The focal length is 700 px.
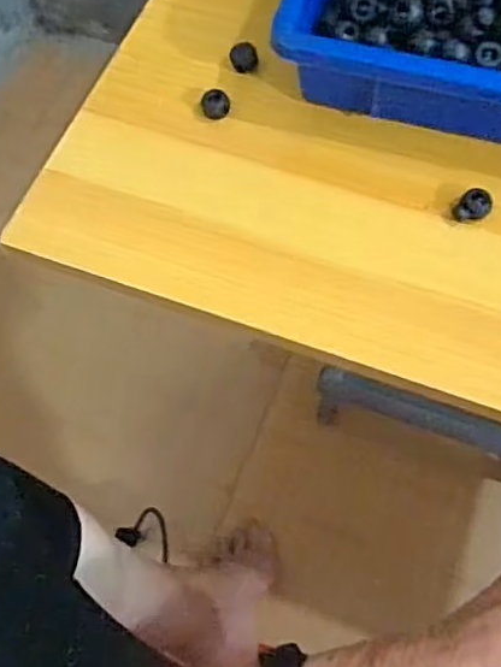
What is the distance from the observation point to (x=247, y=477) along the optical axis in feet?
2.79

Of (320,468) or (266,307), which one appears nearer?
(266,307)

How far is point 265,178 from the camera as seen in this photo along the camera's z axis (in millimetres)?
411

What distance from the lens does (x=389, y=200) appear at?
1.309ft

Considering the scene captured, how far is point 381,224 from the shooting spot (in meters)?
0.39

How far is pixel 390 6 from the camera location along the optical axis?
1.285 feet

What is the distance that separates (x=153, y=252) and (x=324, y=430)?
0.50 metres

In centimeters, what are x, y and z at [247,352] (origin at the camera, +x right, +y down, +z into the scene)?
(-0.3, 2.3, 87.2)

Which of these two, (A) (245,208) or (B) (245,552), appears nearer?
(A) (245,208)

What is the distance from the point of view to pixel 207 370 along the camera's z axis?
2.882 ft

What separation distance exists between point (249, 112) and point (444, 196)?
132 millimetres

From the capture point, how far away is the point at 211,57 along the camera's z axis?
456mm

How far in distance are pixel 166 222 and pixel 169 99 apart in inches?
3.89

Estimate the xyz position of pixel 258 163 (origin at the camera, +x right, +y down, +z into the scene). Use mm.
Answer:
(5, -101, 418)

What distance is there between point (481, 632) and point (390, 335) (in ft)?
0.53

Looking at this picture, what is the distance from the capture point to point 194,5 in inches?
18.68

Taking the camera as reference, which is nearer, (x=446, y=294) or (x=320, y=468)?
(x=446, y=294)

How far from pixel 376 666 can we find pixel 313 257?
20.9 cm

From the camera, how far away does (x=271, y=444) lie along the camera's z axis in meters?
0.85

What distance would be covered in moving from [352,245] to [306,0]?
5.63 inches

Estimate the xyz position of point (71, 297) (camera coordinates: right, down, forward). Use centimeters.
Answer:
(-23.2, -4.6, 92.6)
